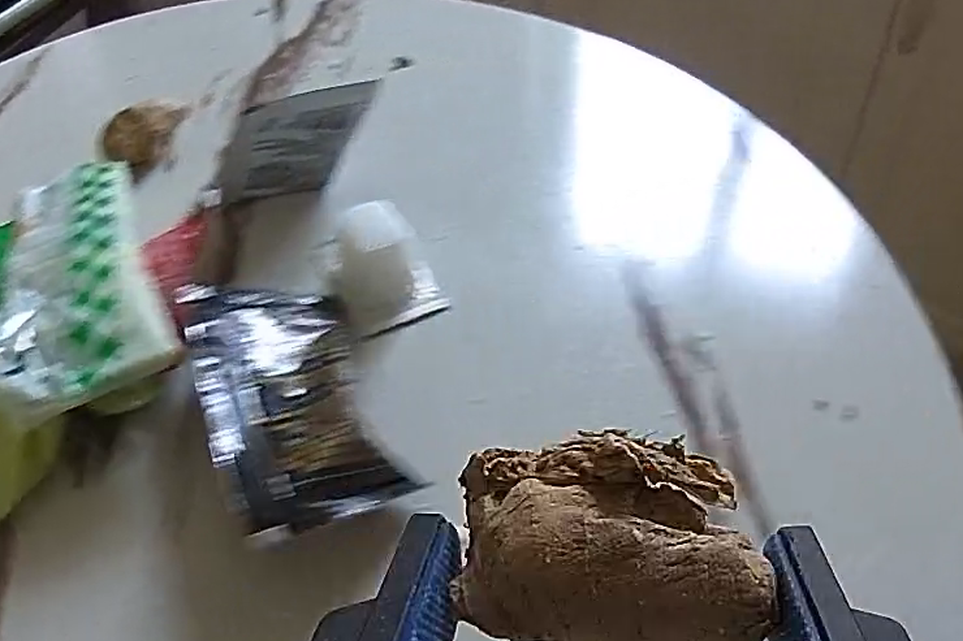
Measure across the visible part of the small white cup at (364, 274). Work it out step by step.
Physical span ≈ 4.0 cm
Opposite edges: (328, 293), (417, 248)
Apparent span = sqrt((417 - 328)^2 + (293 - 248)^2) = 100 px
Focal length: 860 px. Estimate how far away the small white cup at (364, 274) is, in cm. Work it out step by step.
Distance = focal length * physical span / apparent span = 860 * 4.0 / 100 = 34.4 cm
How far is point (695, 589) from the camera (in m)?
0.11
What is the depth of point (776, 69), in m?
1.01
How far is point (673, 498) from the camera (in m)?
0.12
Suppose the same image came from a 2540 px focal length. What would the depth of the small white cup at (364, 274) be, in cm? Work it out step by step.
Distance = focal length * physical span / apparent span = 2540 * 4.0 / 100 = 101.6 cm
